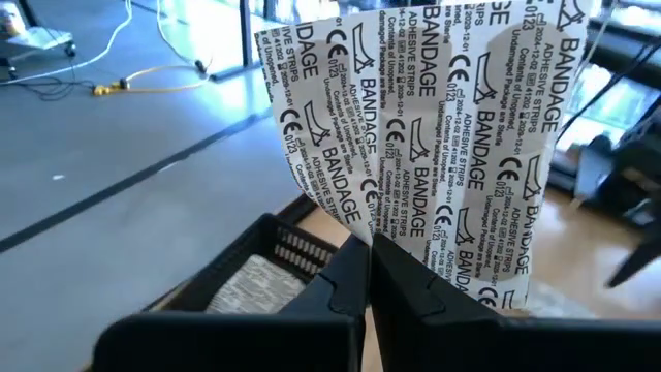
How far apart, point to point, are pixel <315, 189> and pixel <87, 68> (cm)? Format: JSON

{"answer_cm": 312.9}

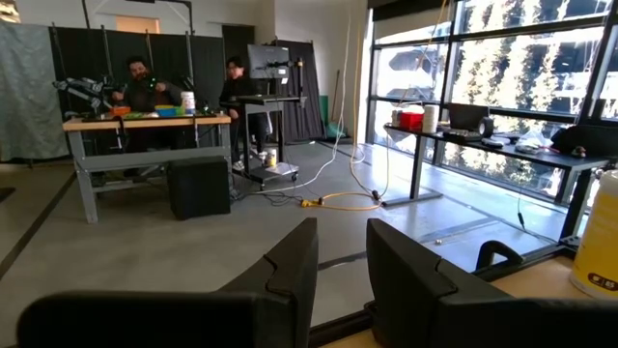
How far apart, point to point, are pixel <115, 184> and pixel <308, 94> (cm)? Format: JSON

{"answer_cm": 304.1}

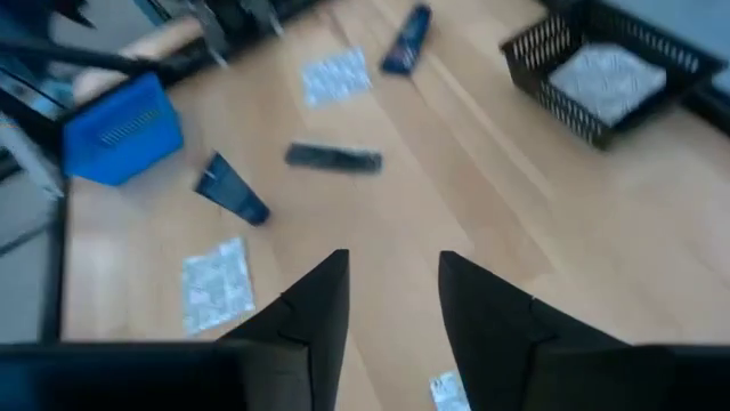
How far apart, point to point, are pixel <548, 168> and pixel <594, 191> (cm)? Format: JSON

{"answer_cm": 4.6}

